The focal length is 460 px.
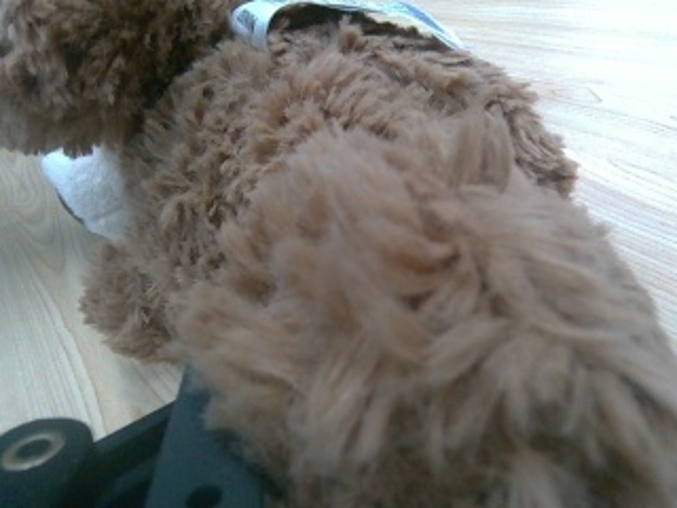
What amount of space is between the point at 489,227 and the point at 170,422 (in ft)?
0.18

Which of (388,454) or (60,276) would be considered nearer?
(388,454)

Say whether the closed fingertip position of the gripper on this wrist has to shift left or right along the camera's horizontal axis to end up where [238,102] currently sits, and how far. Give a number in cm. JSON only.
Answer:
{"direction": "left", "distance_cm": 3.8}

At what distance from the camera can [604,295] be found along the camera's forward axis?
63 millimetres

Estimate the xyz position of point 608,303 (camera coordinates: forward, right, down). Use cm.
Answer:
(6.3, 3.8, 0.7)

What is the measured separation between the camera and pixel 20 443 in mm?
67

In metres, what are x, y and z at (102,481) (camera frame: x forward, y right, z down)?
(0.068, -0.034, 0.033)

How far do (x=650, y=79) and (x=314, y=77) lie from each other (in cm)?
25.5

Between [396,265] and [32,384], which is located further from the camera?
[32,384]

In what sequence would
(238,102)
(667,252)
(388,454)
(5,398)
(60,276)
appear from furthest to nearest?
(60,276) > (5,398) > (667,252) > (238,102) > (388,454)

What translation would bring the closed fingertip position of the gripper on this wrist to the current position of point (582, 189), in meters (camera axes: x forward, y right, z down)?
(0.097, 0.100, -0.037)

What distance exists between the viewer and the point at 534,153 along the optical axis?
9.2cm

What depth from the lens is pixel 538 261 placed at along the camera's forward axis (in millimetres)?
66

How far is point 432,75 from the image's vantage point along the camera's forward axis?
9.4 centimetres

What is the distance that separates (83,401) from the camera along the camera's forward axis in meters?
0.21

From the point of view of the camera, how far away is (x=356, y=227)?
71 mm

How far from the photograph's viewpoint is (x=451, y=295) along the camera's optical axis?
0.06 meters

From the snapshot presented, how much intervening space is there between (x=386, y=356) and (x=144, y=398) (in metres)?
0.17

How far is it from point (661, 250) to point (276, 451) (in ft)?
0.59

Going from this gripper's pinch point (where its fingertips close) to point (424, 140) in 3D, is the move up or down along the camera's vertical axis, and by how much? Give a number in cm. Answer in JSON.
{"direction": "up", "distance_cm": 2.8}

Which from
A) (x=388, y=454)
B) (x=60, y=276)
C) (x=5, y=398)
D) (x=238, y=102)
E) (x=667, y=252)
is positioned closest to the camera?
(x=388, y=454)

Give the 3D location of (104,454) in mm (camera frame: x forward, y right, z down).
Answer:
(69, -34, 29)

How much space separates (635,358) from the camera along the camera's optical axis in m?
0.06

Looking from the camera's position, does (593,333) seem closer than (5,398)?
Yes

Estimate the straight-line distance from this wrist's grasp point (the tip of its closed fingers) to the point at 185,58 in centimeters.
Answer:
8.2

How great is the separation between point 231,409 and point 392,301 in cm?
2.8
